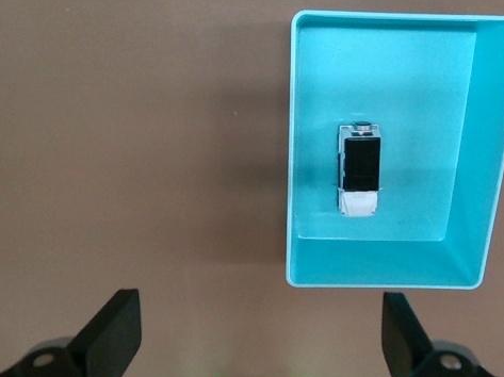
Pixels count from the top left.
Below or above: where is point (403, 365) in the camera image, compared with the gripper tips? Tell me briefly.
In the camera image, point (403, 365) is below the gripper tips.

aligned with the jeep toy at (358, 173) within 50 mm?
no

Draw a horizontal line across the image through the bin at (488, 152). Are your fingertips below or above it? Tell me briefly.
The fingertips appear below the bin at (488, 152) in the image.

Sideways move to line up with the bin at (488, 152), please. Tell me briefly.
My estimate is 242 mm to the right.

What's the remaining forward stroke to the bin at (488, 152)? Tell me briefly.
Still 317 mm.

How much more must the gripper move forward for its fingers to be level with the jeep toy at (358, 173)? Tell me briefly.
349 mm.

